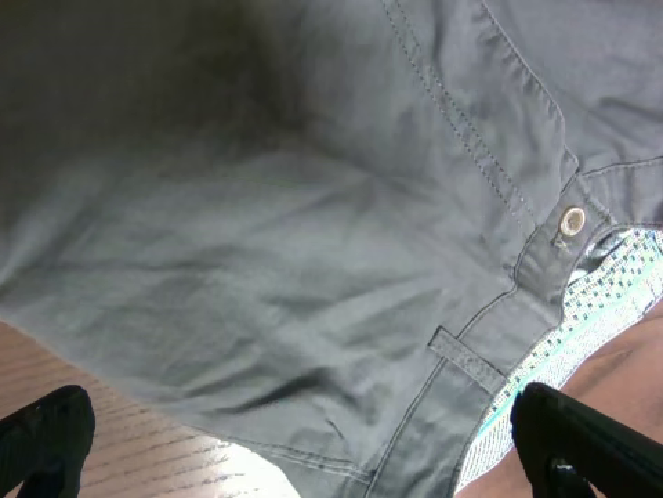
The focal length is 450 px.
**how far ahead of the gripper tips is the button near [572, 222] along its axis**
Around 0.141m

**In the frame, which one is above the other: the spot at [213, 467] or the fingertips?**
The fingertips

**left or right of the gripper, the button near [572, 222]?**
Right

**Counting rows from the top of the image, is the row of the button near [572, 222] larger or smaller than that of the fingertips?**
Smaller

